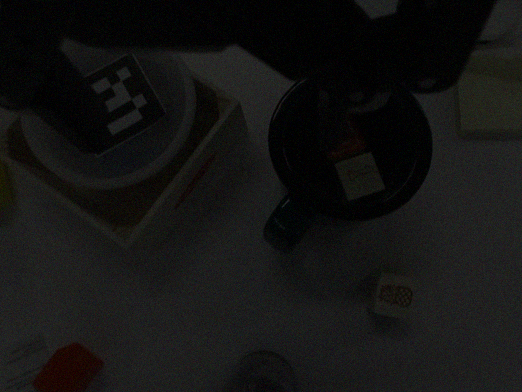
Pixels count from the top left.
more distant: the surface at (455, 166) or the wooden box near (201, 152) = the surface at (455, 166)
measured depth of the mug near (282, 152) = 260 millimetres
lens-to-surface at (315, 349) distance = 314 millimetres
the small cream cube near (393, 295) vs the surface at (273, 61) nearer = the surface at (273, 61)
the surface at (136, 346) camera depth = 325 millimetres
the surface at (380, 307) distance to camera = 285 millimetres
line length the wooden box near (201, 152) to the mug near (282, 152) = 60 millimetres
